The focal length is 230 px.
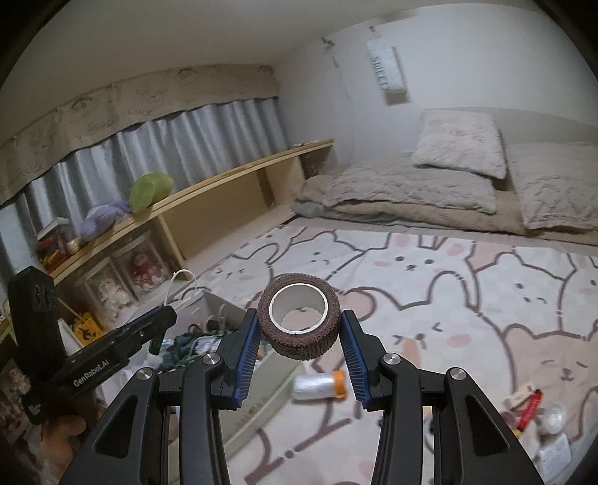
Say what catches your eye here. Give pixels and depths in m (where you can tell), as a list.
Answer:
- beige bedding (411, 190): 0.717 m
- round clear lid (551, 418)
- hanging card (387, 69): 0.727 m
- orange cap (340, 384): 0.299 m
- low wooden shelf (224, 175): 0.766 m
- red tube (531, 409)

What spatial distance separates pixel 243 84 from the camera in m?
1.030

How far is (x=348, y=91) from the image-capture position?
99.4cm

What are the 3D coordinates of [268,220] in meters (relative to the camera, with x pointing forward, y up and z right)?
(1.076, 0.173, -0.154)

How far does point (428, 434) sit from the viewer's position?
0.197 m

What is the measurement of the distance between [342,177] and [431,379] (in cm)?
90.2

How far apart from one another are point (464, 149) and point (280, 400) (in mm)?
940

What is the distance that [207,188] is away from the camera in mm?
727

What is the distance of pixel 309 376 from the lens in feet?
1.060

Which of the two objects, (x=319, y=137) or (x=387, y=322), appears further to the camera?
(x=319, y=137)

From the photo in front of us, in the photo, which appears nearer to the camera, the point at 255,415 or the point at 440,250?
the point at 255,415

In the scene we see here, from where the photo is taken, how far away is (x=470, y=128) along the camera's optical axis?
602mm

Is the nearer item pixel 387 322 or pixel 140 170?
pixel 387 322

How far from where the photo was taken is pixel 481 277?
41.0 cm

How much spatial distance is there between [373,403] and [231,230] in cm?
111.1

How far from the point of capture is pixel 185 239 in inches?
36.61

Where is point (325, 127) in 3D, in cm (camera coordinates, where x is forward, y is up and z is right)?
(120.6, 76.5, 14.5)

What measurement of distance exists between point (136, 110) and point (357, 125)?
1.118 meters
